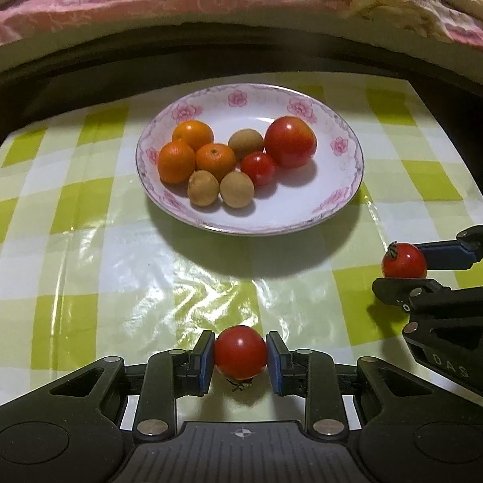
[request] If two balls were rolled at equal speed straight from the camera, one to the little tomato at column 258, row 168 and one to the small red tomato at column 239, row 352, which object would be hit later, the little tomato at column 258, row 168 or the small red tomato at column 239, row 352?
[reply] the little tomato
[request] Rebuilding this photo as paper cutout layers, should the little tomato at column 258, row 168 be placed in front of the small red tomato at column 239, row 352?
[reply] no
[request] If you guide a person facing the camera toward the flowered plate at column 323, row 207 by clock directions, with 12 straight ahead, is it closer to 9 o'clock or 3 o'clock?
[reply] 9 o'clock
